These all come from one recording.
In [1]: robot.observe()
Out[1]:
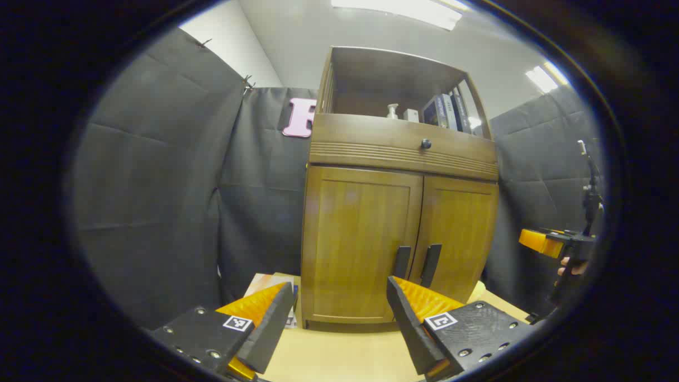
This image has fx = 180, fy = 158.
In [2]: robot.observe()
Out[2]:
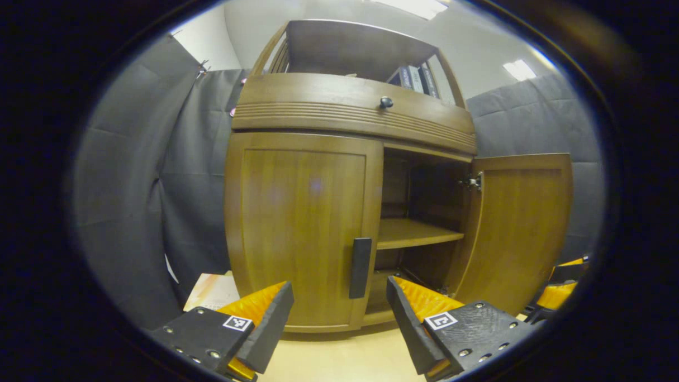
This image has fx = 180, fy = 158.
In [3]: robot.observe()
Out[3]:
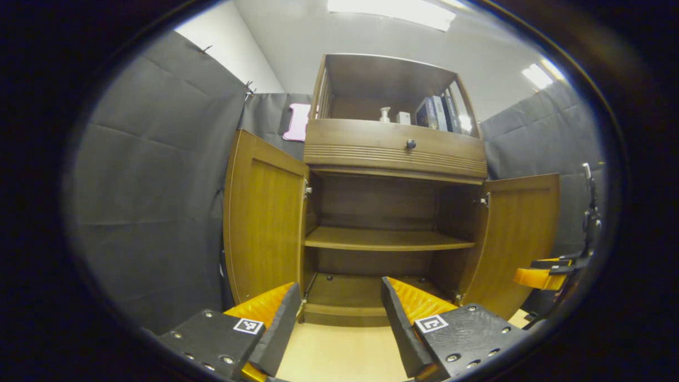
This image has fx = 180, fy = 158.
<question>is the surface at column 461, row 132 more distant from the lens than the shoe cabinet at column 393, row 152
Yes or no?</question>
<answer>Yes.</answer>
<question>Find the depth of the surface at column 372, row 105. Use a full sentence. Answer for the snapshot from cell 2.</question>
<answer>The distance between the camera and the surface at column 372, row 105 comes out to 33.5 centimeters.</answer>
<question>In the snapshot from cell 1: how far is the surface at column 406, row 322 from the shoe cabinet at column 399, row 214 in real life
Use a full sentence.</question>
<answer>The 3D distance between the shoe cabinet at column 399, row 214 and the surface at column 406, row 322 comes to 43.3 centimeters.</answer>
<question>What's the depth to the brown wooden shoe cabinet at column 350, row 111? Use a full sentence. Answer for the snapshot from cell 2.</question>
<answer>The distance between the lens and the brown wooden shoe cabinet at column 350, row 111 is 32.5 centimeters.</answer>
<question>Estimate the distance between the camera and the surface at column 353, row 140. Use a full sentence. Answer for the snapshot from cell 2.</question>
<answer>From the look of it, the surface at column 353, row 140 is 31.9 centimeters from the camera.</answer>
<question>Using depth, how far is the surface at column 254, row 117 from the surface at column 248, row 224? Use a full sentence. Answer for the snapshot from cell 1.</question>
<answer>The surface at column 248, row 224 lies at a distance from the surface at column 254, row 117 of about 92.0 centimeters.</answer>
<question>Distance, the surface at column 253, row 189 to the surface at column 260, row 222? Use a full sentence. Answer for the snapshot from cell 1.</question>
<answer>From the surface at column 253, row 189 to the surface at column 260, row 222 it is 26.0 centimeters.</answer>
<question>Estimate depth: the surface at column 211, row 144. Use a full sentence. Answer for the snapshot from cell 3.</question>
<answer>The surface at column 211, row 144 sits 85.6 centimeters from the camera.</answer>
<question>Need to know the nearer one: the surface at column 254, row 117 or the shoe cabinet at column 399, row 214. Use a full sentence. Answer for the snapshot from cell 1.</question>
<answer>Of the surface at column 254, row 117 and the shoe cabinet at column 399, row 214, the lower depth value goes to the shoe cabinet at column 399, row 214.</answer>
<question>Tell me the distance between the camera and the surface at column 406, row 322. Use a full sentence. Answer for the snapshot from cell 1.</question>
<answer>The image puts the surface at column 406, row 322 at a depth of 7.5 centimeters.</answer>
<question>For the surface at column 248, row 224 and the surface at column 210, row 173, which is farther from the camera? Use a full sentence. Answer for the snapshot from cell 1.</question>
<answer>Of the surface at column 248, row 224 and the surface at column 210, row 173, the one farther from the camera is the surface at column 248, row 224.</answer>
